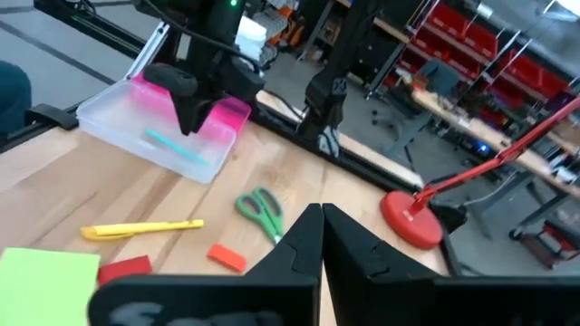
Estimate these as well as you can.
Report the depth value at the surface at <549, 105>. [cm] 368.8 cm
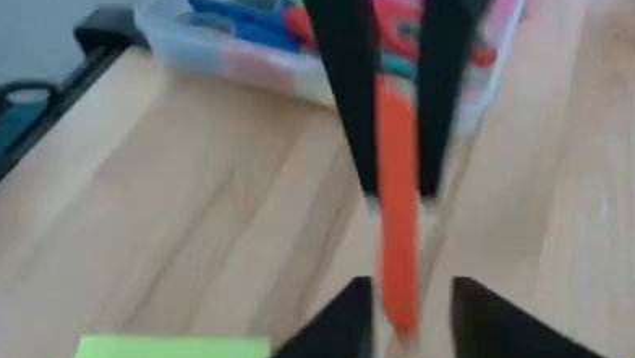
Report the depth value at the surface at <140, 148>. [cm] 30.2 cm
